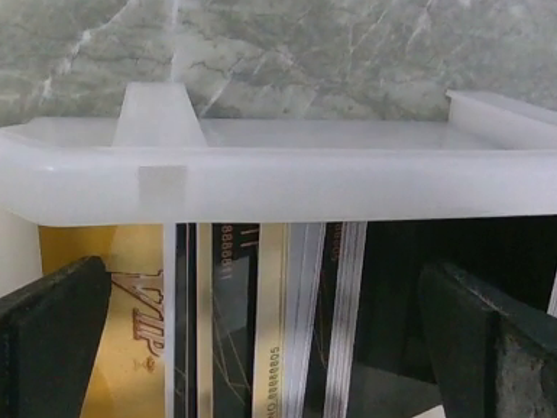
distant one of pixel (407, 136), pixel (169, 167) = Pixel (407, 136)
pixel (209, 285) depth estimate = 14.6 cm
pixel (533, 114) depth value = 15.0 cm
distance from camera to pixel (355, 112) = 16.5 cm
